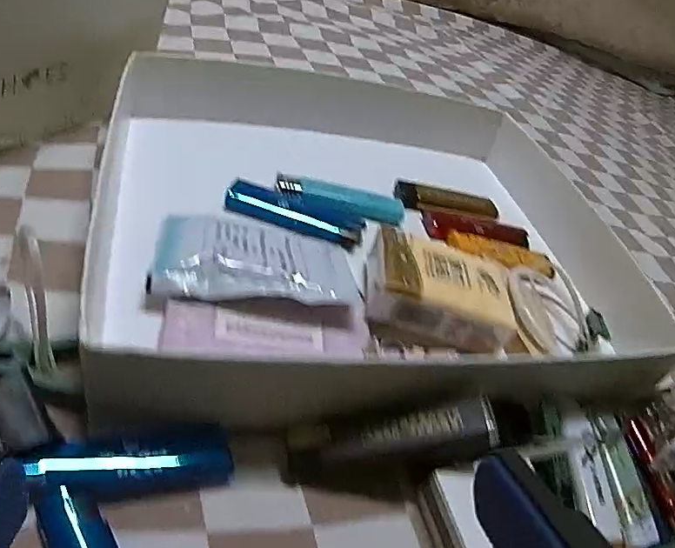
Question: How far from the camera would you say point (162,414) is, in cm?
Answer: 17.9

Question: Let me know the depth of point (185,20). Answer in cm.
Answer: 53.9

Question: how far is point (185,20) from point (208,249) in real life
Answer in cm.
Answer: 41.6

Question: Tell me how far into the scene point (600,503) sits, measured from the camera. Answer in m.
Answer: 0.200

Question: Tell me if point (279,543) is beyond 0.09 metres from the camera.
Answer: yes

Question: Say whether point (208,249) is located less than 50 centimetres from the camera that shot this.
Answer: yes

